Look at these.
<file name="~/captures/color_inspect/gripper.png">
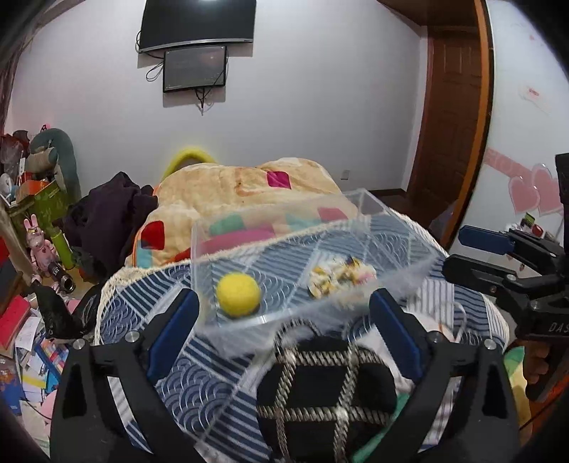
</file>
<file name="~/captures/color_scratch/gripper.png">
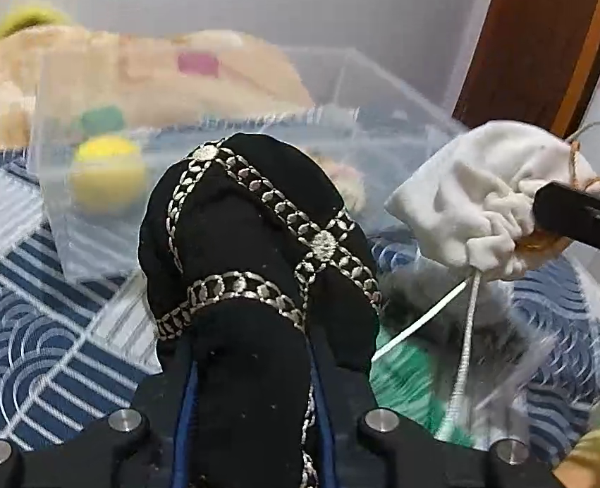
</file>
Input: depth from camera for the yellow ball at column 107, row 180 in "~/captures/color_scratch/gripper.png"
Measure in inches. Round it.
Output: roughly 7 in
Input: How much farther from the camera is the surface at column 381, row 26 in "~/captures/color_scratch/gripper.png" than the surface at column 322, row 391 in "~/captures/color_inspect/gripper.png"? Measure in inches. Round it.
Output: 68 in
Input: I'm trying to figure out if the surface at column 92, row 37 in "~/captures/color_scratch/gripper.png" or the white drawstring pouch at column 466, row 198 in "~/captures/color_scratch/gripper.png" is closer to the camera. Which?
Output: the white drawstring pouch at column 466, row 198 in "~/captures/color_scratch/gripper.png"
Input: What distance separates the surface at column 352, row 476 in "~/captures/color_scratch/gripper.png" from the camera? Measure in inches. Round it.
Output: roughly 3 in
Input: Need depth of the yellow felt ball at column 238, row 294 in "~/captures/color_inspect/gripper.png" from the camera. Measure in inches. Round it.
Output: roughly 9 in
